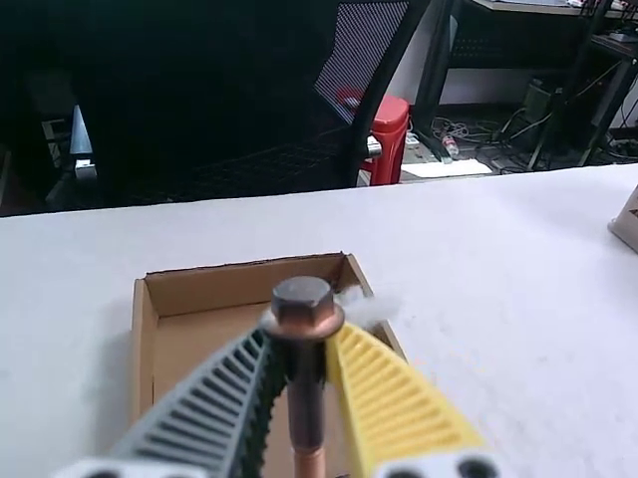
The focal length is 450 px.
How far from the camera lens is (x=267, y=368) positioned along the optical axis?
0.351 ft

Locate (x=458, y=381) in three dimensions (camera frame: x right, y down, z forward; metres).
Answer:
(0.093, 0.096, 0.306)

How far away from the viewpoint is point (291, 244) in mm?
408

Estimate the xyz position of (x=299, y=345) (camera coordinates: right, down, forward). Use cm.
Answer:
(-0.5, 2.7, 11.5)

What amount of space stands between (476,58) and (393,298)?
191.3 cm

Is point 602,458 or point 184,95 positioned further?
point 184,95

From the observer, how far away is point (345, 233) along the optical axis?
423 millimetres

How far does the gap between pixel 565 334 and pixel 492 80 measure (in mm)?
2231

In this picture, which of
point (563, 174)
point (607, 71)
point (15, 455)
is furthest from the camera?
point (607, 71)

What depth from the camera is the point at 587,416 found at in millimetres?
292

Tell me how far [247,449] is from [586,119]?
2.263 m

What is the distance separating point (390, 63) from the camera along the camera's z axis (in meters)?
0.680

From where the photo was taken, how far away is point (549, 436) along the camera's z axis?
0.279 m

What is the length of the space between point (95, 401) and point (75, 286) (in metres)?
0.115

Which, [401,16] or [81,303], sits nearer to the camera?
[81,303]

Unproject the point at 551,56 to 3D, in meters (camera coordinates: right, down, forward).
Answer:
(1.035, -0.828, 2.025)

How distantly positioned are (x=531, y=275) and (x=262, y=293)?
0.761 ft

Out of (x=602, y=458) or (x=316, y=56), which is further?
(x=316, y=56)

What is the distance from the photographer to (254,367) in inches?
4.12

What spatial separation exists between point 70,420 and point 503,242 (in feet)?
1.222

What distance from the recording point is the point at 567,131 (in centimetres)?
201.9

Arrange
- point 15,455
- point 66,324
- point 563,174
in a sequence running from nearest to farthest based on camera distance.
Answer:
1. point 15,455
2. point 66,324
3. point 563,174

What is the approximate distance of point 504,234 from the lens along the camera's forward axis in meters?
0.434
